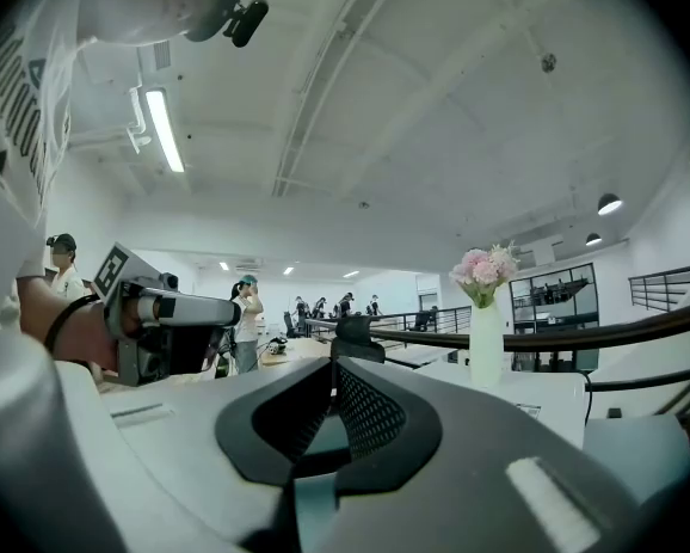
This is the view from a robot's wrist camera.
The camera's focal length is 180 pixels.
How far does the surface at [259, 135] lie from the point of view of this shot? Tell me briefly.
1.95 metres from the camera.
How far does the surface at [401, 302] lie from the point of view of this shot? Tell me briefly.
5.50 metres from the camera.
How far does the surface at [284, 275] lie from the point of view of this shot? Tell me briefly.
5.25 metres from the camera.
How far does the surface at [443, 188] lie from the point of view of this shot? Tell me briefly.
3.31 metres from the camera.
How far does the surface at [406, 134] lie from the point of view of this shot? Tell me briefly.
2.14 metres from the camera.
